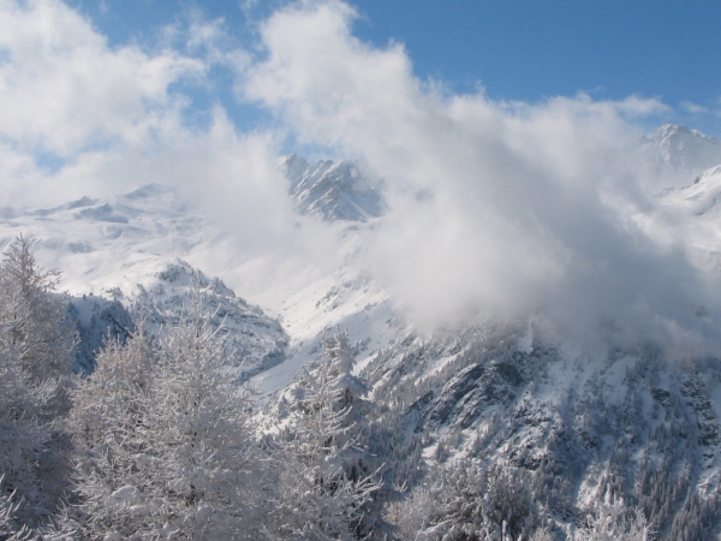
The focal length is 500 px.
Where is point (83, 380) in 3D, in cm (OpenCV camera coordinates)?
(-1567, 622, 2842)

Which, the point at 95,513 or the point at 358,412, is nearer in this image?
the point at 95,513

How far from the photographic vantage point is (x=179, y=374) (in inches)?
598

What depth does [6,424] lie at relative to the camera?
18625mm

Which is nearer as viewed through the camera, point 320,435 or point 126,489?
point 126,489

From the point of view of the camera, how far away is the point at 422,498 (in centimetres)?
4212

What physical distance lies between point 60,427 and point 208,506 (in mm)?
14028

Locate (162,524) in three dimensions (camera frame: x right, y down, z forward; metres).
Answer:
(-5.40, 6.94, 13.73)

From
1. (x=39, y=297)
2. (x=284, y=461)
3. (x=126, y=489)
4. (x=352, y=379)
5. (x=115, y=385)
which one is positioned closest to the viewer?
(x=126, y=489)

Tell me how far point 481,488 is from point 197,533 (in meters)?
24.6

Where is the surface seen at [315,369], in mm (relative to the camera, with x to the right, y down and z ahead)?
(-1939, 4267, 21625)

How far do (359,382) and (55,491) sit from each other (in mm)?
13924

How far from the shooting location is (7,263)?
95.0 feet

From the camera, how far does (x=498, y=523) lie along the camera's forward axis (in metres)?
32.3

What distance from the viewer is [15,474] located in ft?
62.5

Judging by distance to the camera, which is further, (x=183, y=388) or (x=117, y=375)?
(x=117, y=375)

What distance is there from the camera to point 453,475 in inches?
1398

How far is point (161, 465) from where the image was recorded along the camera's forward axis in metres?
14.1

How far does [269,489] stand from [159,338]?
253 inches

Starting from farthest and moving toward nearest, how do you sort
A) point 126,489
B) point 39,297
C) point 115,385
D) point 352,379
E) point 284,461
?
point 39,297, point 115,385, point 352,379, point 284,461, point 126,489

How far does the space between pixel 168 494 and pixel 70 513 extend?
637 cm

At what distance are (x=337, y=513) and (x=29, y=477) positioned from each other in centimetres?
1283

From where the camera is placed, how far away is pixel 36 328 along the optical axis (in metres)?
28.5
